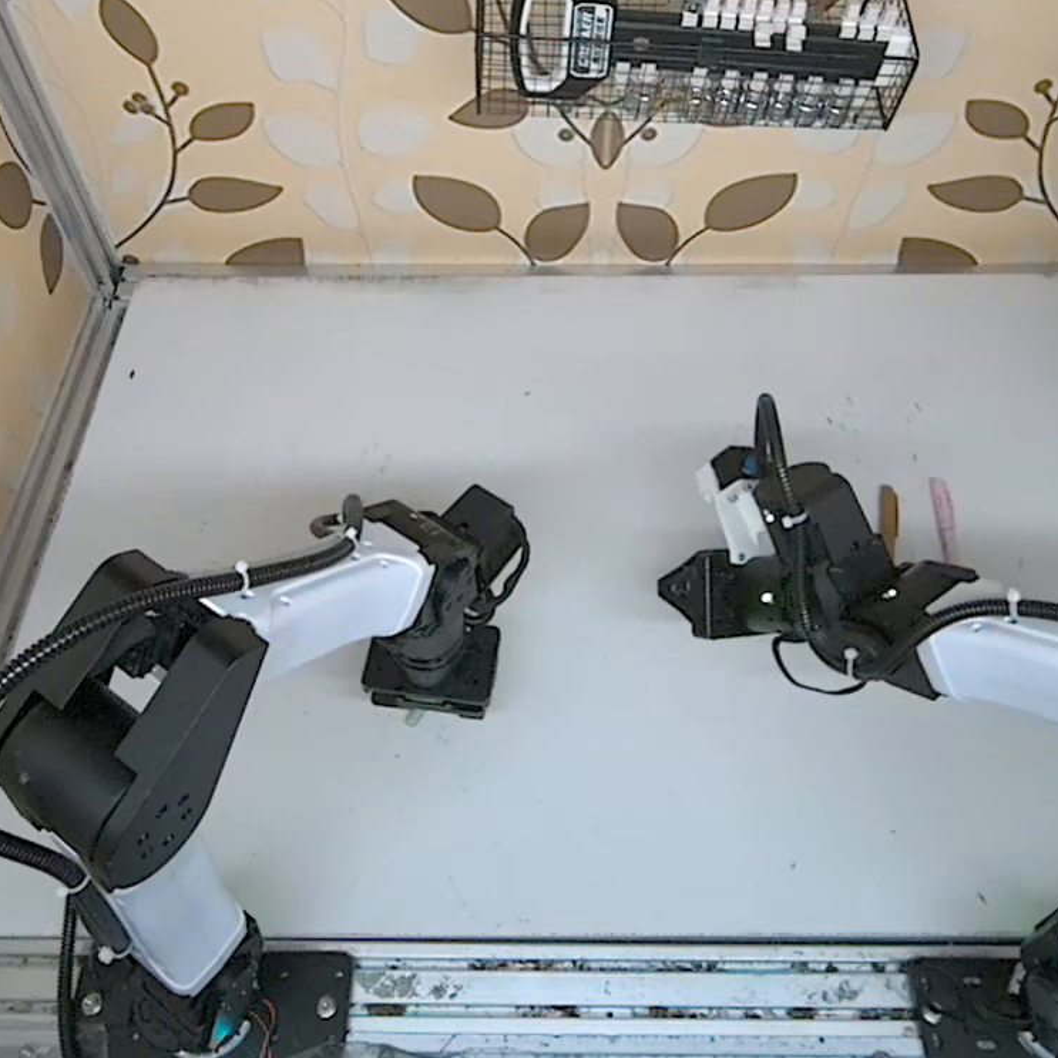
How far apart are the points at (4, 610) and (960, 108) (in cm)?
106.8
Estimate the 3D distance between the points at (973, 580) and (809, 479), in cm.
12.6
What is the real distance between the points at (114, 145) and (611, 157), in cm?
53.7
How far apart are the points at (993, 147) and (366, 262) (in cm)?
71.3
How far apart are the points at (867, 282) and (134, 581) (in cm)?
94.4
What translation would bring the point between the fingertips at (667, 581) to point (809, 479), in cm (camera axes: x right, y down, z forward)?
7.9, -10.4, -16.6
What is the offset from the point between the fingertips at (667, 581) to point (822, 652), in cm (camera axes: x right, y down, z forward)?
7.7, 0.7, -20.5
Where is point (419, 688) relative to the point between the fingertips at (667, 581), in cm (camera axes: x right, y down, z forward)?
-20.2, 6.4, -9.1
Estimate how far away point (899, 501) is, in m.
1.02
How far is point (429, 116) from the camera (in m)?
1.10
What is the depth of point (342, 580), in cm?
59.0
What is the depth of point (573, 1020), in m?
0.76
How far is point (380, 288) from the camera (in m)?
1.21
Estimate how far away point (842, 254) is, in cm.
123.4
